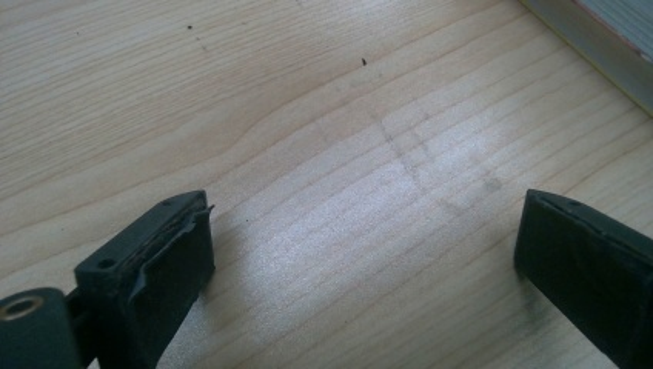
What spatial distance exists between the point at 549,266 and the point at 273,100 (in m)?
0.096

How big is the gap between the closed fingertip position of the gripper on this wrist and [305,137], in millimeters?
29

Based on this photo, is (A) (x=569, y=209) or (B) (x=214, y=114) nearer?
(A) (x=569, y=209)

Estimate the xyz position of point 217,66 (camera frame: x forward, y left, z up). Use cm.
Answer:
(12.5, 4.1, 4.5)

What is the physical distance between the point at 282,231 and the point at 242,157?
0.095 ft

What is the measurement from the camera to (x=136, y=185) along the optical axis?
109mm

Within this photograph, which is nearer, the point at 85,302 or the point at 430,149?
the point at 85,302

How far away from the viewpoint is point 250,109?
0.119 m

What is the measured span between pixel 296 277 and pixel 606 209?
0.323 ft

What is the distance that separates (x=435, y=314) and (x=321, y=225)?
4.1 centimetres

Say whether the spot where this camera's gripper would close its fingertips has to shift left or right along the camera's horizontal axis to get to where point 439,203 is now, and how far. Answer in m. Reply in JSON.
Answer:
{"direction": "right", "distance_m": 0.026}

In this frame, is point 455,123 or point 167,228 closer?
point 167,228

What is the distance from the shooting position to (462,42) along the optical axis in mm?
128

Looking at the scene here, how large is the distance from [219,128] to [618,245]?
0.364 feet

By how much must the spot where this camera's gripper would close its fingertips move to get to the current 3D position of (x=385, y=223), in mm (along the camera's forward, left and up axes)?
(-10, -9, -5)

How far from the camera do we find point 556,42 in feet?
0.418

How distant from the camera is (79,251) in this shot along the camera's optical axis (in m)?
0.102

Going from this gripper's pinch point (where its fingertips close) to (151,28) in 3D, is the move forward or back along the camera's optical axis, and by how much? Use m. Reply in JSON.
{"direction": "forward", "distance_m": 0.019}

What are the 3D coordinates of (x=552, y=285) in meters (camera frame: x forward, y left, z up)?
(0.077, -0.052, -0.023)

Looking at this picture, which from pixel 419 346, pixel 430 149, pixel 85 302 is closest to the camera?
pixel 85 302

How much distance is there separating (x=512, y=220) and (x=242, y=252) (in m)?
0.083

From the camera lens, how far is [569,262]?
0.235 ft

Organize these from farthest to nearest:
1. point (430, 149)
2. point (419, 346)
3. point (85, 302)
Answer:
point (430, 149)
point (419, 346)
point (85, 302)

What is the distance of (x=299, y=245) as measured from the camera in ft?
0.333

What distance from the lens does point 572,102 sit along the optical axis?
11.8 cm

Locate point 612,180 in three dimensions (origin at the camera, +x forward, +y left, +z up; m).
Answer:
(0.107, -0.092, 0.001)

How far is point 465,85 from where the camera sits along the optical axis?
12.1 cm
